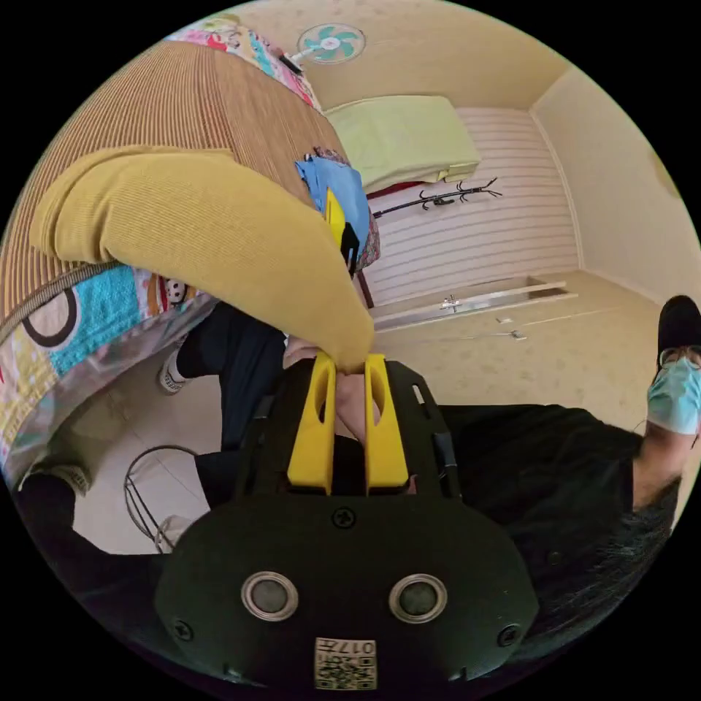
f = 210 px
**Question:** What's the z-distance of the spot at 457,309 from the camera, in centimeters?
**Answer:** 154.8 centimeters

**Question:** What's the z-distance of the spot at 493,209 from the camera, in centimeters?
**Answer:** 151.3 centimeters

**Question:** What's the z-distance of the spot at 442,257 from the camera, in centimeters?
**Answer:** 195.8 centimeters

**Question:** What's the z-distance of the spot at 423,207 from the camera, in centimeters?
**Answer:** 167.7 centimeters

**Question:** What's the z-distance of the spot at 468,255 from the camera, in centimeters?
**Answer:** 185.9 centimeters

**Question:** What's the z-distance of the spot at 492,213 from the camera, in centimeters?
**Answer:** 154.4 centimeters

